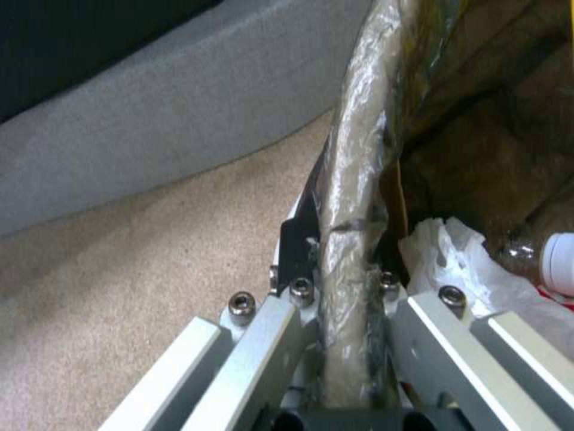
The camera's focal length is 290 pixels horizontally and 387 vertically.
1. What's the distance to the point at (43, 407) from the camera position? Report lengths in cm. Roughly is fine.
40
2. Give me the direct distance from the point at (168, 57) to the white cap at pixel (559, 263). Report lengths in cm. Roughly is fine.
38
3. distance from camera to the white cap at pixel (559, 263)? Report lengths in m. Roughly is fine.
0.19
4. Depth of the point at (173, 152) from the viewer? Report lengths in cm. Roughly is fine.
43
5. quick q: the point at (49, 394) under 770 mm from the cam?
Yes.
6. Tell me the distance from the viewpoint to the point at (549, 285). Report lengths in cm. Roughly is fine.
19
